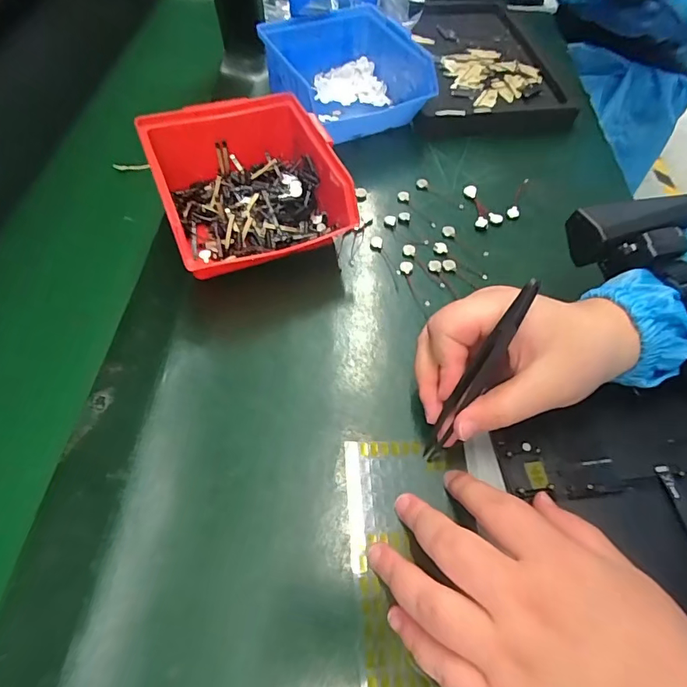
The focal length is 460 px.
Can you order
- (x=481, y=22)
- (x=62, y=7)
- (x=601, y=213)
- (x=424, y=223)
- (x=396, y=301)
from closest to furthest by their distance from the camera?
(x=601, y=213)
(x=396, y=301)
(x=424, y=223)
(x=481, y=22)
(x=62, y=7)

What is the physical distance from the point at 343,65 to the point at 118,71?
45.7 centimetres

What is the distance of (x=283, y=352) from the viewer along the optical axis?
12.17 inches

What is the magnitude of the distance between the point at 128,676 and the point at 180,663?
0.86 inches

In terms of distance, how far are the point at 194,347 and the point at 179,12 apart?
59.5cm

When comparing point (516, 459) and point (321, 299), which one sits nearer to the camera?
point (516, 459)

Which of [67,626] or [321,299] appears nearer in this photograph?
[67,626]

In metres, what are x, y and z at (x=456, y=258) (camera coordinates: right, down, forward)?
(0.086, -0.064, 0.349)

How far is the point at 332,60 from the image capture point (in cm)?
46.5

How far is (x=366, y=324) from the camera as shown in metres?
0.32

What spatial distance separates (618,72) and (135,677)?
0.82 meters

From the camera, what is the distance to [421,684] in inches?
8.06

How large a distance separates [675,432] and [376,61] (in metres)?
0.42

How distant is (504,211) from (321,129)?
0.16m

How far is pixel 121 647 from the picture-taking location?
21.1 centimetres

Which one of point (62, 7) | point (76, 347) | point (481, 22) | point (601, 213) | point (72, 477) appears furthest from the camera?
point (76, 347)

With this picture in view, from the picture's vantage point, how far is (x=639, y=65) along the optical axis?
60.5cm

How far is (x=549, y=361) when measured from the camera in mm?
235

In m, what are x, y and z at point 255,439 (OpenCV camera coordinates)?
(-0.052, 0.057, 0.272)

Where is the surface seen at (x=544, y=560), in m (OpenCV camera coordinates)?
(0.084, 0.090, 0.192)

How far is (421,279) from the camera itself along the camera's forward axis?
339 millimetres

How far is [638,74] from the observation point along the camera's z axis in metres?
0.61

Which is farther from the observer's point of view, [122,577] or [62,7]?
[62,7]
